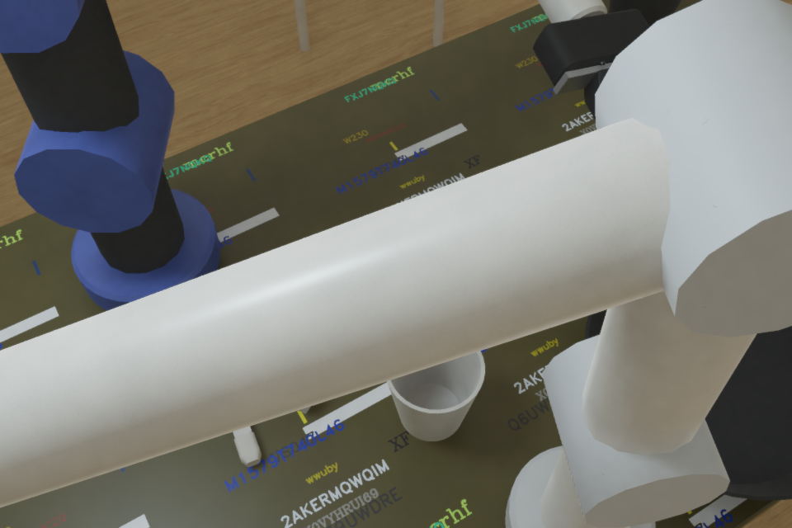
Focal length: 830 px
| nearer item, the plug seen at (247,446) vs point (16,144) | plug seen at (247,446) |
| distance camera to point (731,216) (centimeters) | 25 |
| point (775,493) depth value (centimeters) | 62 |
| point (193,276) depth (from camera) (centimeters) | 74 |
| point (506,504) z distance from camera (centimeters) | 66 |
